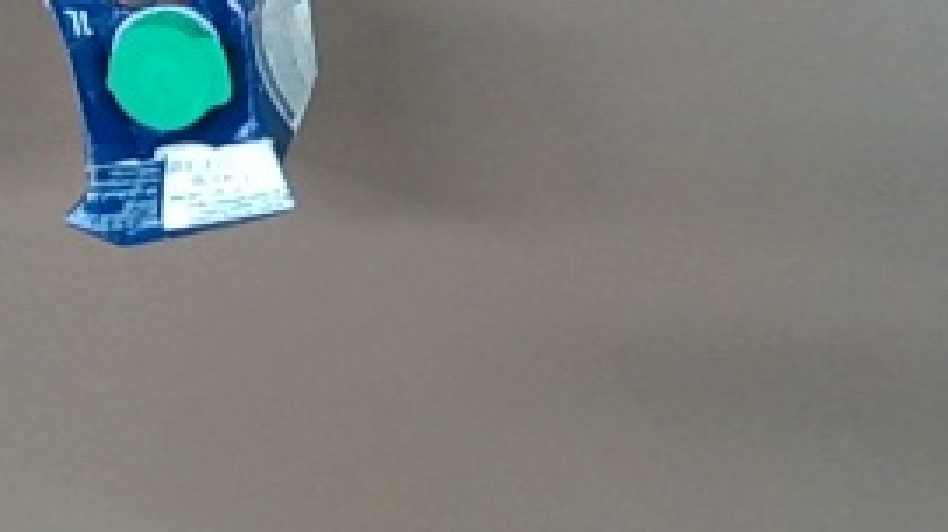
Edge to edge, the green cap spans 1.4 inches.
Relative to the camera, the green cap sits at a depth of 15.7 inches.
